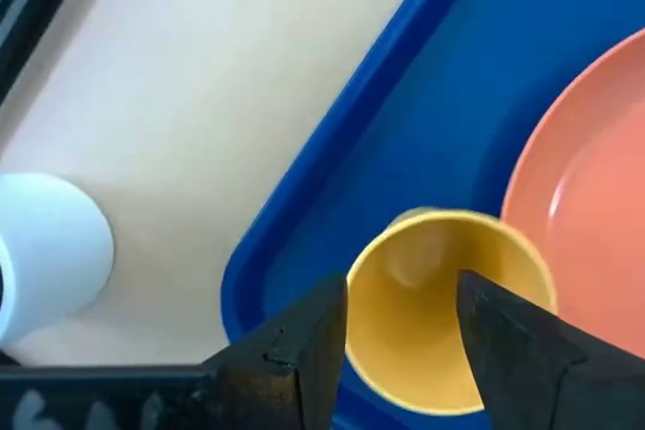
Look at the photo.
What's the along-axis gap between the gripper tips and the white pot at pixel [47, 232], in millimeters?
111
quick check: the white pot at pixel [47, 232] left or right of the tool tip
left
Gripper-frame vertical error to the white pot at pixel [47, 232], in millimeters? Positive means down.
28
